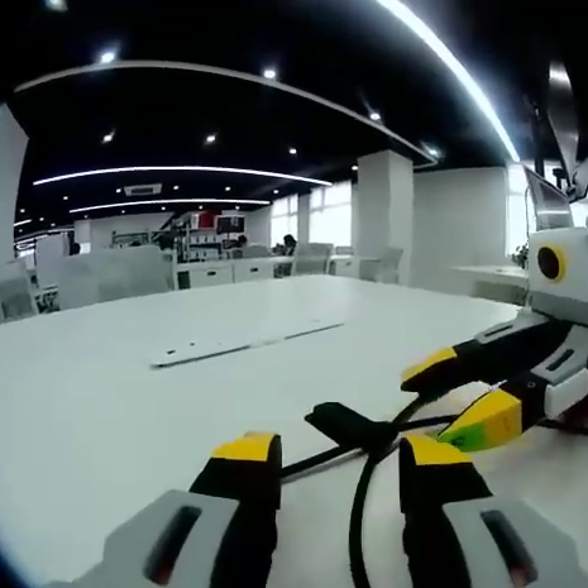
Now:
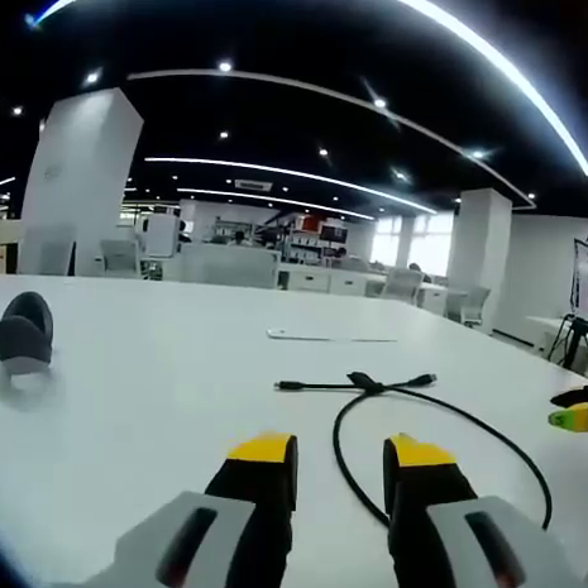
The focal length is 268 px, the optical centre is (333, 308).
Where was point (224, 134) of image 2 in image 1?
[108, 137]
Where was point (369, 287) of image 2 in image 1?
[277, 270]
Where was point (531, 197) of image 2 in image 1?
[433, 154]
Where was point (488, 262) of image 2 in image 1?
[395, 223]
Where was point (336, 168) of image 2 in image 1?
[226, 154]
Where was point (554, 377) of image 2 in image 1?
hidden
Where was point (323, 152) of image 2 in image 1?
[210, 138]
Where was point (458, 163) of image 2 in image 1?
[354, 129]
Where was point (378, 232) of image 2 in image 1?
[275, 214]
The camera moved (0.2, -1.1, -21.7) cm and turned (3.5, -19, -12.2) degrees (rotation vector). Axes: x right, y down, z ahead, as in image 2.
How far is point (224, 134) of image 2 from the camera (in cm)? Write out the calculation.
Same point in image 1: (108, 137)
Lens distortion: too large to triangulate
Depth ≈ 313.3 cm
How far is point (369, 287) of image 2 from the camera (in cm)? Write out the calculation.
Same point in image 1: (277, 270)
Lens distortion: small
With the camera's turn undone = (277, 270) rotated by (-3.5, 19, 12.2) degrees = (374, 286)
Disparity in x = 374 − 369 = 5 px, too small to triangulate
Depth ≈ 292.9 cm
